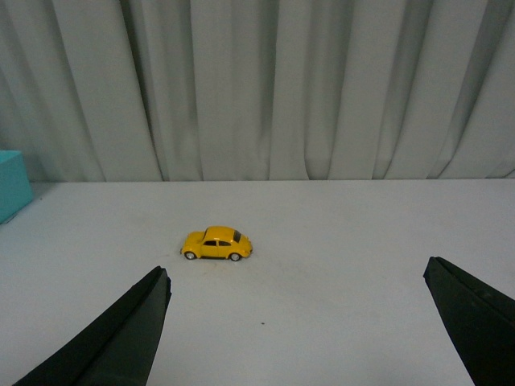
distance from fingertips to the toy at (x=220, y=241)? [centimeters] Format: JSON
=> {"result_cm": 37.3}
